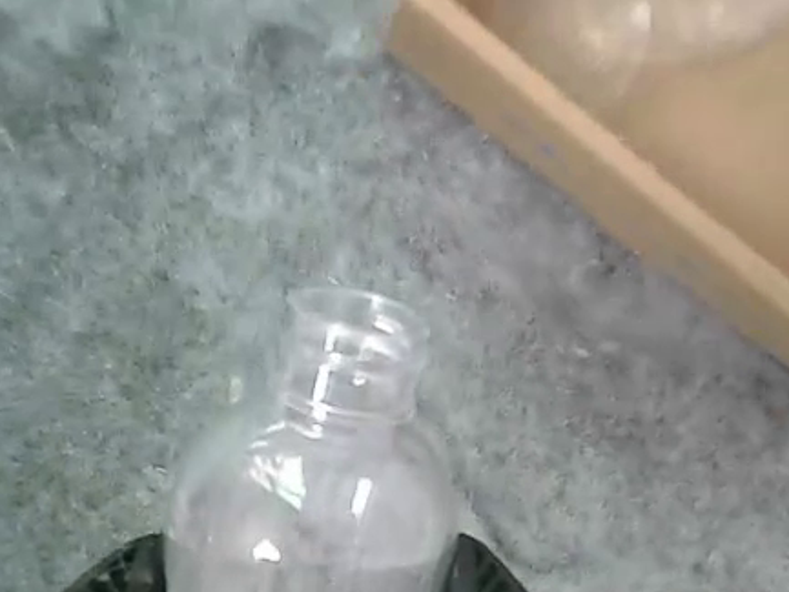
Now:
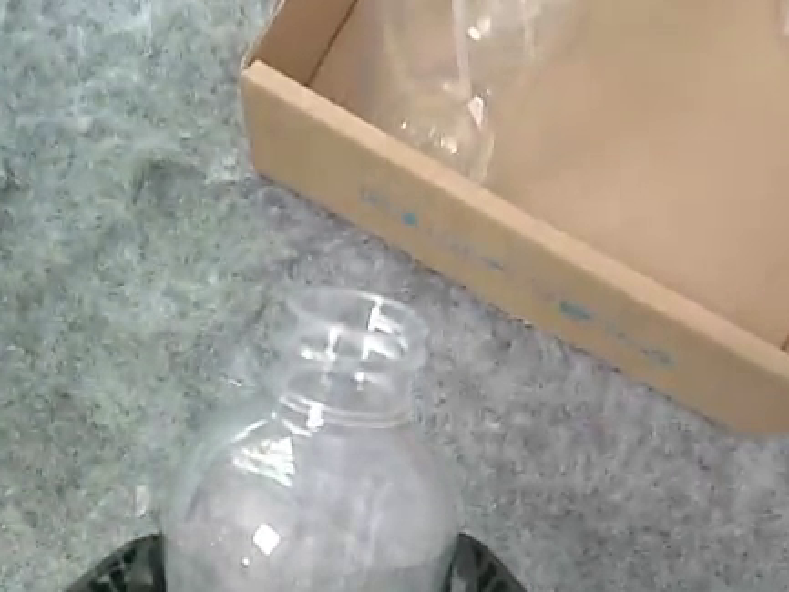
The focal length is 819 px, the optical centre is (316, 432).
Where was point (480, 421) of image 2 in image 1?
[567, 343]
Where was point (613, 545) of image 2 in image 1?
[666, 470]
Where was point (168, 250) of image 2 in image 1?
[278, 129]
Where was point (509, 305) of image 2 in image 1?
[624, 237]
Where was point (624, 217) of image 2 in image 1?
[760, 147]
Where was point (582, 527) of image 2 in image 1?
[642, 450]
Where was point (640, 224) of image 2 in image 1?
[774, 157]
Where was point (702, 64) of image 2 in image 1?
out of view
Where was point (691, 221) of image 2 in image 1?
out of view
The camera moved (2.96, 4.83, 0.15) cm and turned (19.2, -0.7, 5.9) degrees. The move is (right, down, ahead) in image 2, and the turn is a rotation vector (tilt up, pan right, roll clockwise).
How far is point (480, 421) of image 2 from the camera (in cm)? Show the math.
In image 1: (567, 343)
Lens distortion: small
With the camera's turn undone = (567, 343) rotated by (-19.2, 0.7, -5.9) degrees = (586, 594)
Shift in y = 594 - 421 = 173 px
Pixels from centre = 594 - 432 = 162 px
Depth = (focal length · move down - pixels from centre · move ahead) / shift = (819 · 4.83 - 162 · 0.15) / 173 = (3955.77 - 24.3) / 173 = 3931.47 / 173 = 22.7 cm
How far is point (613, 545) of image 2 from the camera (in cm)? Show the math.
In image 1: (666, 470)
Lens distortion: small
With the camera's turn undone = (666, 470) rotated by (-19.2, 0.7, -5.9) degrees = (719, 720)
Shift in y = 720 - 545 = 175 px
Pixels from centre = 720 - 432 = 288 px
Depth = (focal length · move down - pixels from centre · move ahead) / shift = (819 · 4.83 - 288 · 0.15) / 175 = (3955.77 - 43.2) / 175 = 3912.57 / 175 = 22.4 cm
